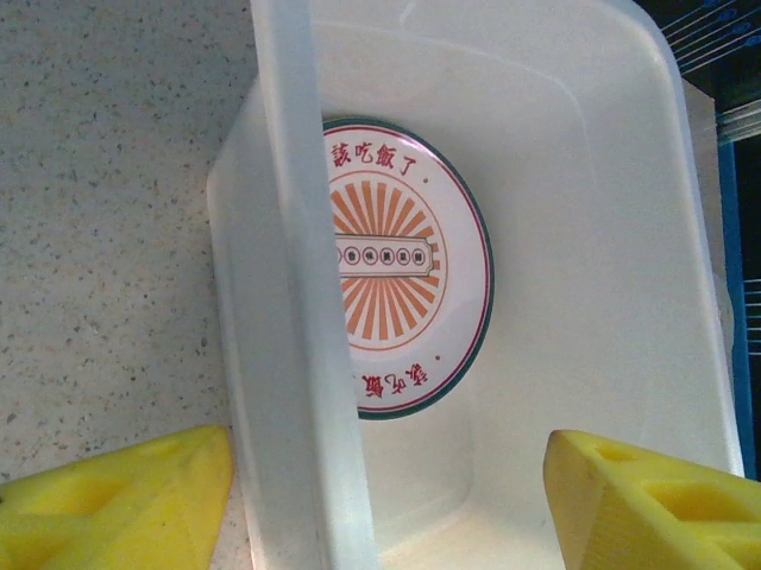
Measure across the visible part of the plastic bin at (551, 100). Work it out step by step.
True span ≈ 25.9 cm
Opposite edges: (220, 305), (706, 250)
Span in pixels = √((706 - 220)² + (305 - 250)²) = 489 px
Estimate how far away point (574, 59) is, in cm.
24.3
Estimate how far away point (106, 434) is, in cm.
24.1
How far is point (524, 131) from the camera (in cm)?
29.5
